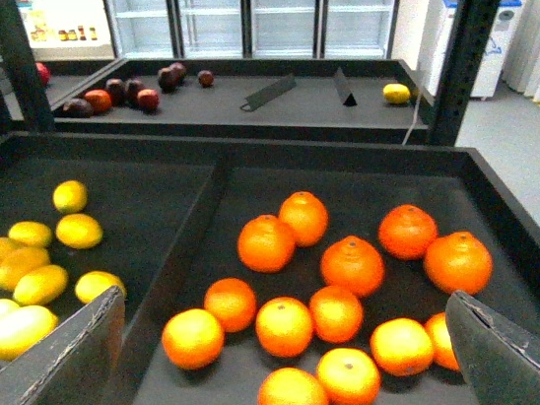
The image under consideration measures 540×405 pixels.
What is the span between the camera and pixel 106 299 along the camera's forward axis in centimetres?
8.8

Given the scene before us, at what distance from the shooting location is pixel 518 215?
2.351ft

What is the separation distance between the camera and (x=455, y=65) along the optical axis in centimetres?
91.7

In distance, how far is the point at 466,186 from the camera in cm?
91.3

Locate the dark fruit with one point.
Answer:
[118, 92]

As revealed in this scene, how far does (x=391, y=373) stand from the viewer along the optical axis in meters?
0.49

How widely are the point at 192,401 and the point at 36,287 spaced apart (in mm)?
308

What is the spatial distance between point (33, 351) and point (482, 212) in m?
0.90

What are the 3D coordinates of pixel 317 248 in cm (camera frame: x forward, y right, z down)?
(74.3, 8.9, 8.8)

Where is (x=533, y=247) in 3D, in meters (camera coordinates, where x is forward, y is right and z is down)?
(0.650, 0.428, 0.074)

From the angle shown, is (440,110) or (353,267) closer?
(353,267)

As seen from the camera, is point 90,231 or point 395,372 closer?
point 395,372

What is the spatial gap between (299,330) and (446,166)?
2.097 feet

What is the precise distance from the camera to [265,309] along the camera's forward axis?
53.6cm

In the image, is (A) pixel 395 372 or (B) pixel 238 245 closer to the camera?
(A) pixel 395 372

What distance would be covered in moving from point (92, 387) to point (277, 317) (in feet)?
1.49

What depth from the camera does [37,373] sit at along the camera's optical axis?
0.07m

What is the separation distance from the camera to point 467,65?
2.989ft
